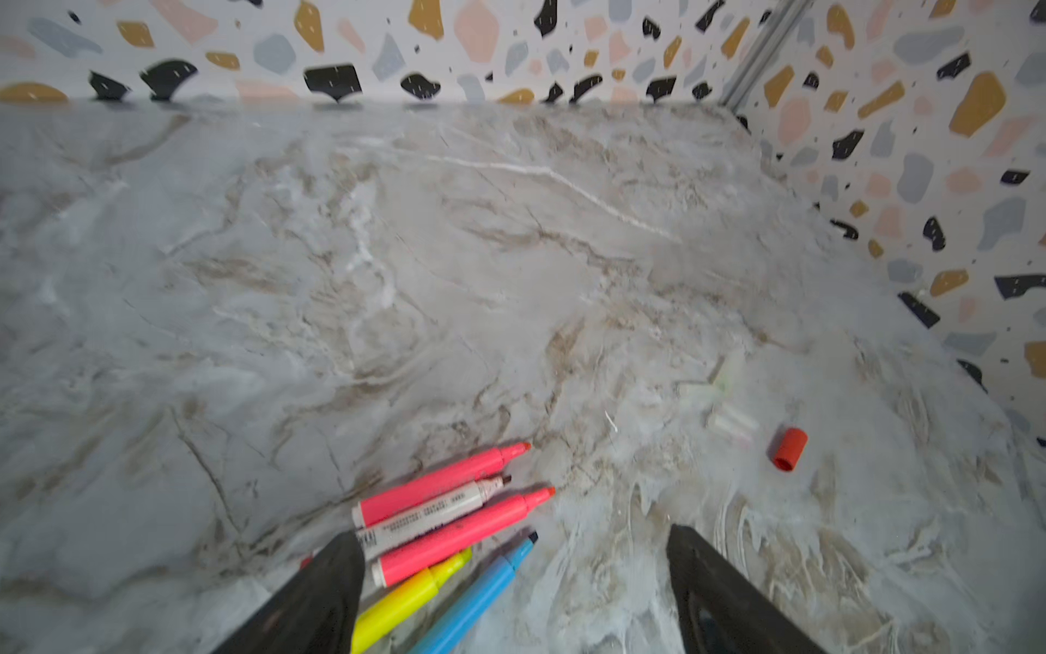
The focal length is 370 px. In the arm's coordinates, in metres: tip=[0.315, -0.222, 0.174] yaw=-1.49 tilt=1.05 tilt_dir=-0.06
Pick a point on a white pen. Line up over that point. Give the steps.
White pen: at (436, 513)
Going straight down, the gripper lands at: (450, 579)
Gap right in the image ≈ -0.012 m
Gap up in the image ≈ 0.033 m
Image right, in the arm's axes = (cos(yaw), sin(yaw)) = (cos(-1.49), sin(-1.49)) = (0.081, -0.997)
Image up, in the arm's axes = (-sin(yaw), cos(yaw)) = (0.997, 0.081)
Move = gap right * image right + gap up * image up = -0.012 * (0.081, -0.997) + 0.033 * (0.997, 0.081) = (0.032, 0.015) m
Goal = tip + move = (0.315, -0.222) + (0.032, 0.015) = (0.347, -0.207) m
Length of the move = sqrt(0.032^2 + 0.015^2) = 0.035 m
Lined up to begin with (within 0.02 m)? 0.035 >= 0.02, so no
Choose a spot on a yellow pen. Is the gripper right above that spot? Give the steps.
Yellow pen: at (407, 600)
Going straight down, the gripper lands at: (450, 579)
Gap right in the image ≈ -0.024 m
Gap up in the image ≈ -0.010 m
Image right, in the arm's axes = (cos(yaw), sin(yaw)) = (cos(-1.49), sin(-1.49)) = (0.081, -0.997)
Image up, in the arm's axes = (-sin(yaw), cos(yaw)) = (0.997, 0.081)
Move = gap right * image right + gap up * image up = -0.024 * (0.081, -0.997) + (-0.010) * (0.997, 0.081) = (-0.012, 0.023) m
Goal = tip + move = (0.315, -0.222) + (-0.012, 0.023) = (0.303, -0.199) m
Length of the move = sqrt((-0.012)^2 + 0.023^2) = 0.026 m
Lined up (within 0.02 m)? 0.026 >= 0.02, so no
